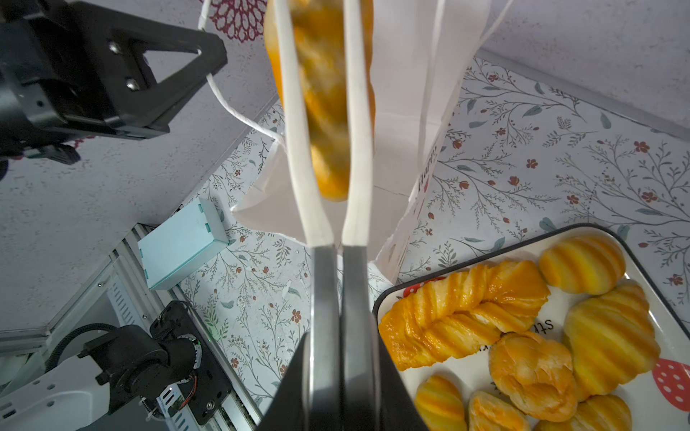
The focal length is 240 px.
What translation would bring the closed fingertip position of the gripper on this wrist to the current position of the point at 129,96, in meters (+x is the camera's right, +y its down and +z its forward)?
(-0.139, -0.120, 0.063)

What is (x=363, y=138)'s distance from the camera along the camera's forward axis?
0.075m

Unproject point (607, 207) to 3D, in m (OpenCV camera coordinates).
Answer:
(0.387, -0.002, 0.351)

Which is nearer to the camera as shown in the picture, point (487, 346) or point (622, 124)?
point (487, 346)

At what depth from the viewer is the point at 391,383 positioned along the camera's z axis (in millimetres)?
67

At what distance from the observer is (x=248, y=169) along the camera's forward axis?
525mm

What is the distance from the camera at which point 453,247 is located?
1.258ft

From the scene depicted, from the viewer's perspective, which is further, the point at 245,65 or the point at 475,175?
the point at 245,65

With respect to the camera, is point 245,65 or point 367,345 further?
point 245,65

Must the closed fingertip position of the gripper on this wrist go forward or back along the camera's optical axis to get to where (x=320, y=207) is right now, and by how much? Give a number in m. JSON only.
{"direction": "back", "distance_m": 0.024}

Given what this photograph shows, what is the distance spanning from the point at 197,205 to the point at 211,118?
0.664 feet

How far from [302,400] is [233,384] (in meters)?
0.440

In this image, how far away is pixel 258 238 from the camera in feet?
1.544

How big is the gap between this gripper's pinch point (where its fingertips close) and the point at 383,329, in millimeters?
273

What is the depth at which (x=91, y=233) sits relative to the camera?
498 mm

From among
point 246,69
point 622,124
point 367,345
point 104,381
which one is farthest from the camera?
point 246,69

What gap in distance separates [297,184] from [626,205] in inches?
19.86

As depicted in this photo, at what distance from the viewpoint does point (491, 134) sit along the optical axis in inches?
16.63

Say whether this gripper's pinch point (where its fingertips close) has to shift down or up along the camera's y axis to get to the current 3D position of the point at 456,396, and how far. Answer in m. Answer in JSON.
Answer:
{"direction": "down", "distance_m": 0.173}

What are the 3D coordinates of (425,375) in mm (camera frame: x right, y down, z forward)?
(116, 220, 339)

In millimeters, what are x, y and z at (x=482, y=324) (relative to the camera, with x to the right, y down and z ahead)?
(185, 142, 319)

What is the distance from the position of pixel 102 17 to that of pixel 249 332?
0.413 m

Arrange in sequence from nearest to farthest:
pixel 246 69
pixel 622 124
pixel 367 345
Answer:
1. pixel 367 345
2. pixel 622 124
3. pixel 246 69

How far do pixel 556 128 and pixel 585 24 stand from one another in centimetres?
14.5

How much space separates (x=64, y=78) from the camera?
0.457 ft

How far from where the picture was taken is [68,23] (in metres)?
0.141

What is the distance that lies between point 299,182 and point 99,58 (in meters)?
0.178
